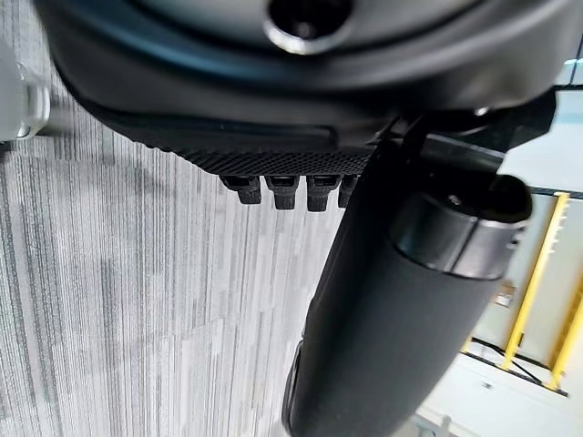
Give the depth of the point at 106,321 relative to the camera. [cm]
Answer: 62.0 centimeters
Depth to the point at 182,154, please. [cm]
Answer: 8.5 centimeters
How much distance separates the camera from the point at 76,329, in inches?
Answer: 22.7 inches
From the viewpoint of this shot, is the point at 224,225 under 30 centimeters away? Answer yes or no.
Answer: no
